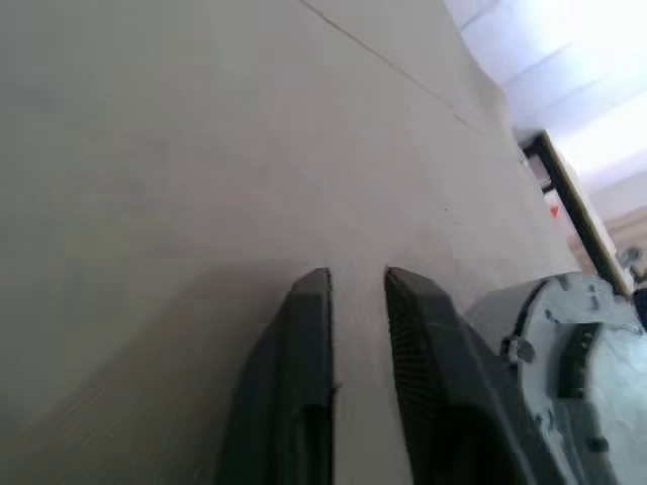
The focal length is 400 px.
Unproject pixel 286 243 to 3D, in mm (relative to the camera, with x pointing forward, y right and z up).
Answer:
(110, -10, 0)

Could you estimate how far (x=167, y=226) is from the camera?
87mm

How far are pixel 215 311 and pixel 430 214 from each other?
13.0cm

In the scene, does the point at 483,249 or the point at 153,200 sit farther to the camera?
the point at 483,249

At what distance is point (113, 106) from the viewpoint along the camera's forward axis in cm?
8.8

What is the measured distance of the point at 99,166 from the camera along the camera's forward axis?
0.08 metres

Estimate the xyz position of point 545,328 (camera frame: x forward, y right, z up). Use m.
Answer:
(0.117, 0.066, -0.025)

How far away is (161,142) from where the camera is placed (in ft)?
0.31

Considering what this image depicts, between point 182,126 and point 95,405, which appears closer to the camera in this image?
point 95,405

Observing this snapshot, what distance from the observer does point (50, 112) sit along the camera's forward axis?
7.8cm

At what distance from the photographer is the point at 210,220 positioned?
0.10 meters

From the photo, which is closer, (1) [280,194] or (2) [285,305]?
(2) [285,305]

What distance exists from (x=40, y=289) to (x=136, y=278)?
0.64 inches

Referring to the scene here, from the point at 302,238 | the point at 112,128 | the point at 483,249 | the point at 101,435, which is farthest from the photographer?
the point at 483,249

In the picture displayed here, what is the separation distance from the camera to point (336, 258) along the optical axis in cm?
12.0

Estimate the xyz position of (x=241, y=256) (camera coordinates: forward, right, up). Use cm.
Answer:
(9.8, -2.0, -0.3)

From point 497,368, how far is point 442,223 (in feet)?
0.45

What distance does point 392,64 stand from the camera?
0.24 m

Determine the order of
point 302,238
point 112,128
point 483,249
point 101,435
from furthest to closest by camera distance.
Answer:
point 483,249 → point 302,238 → point 112,128 → point 101,435

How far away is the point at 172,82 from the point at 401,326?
8.5 centimetres

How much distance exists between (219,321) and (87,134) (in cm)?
4.8

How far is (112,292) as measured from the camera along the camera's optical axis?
7.5 centimetres
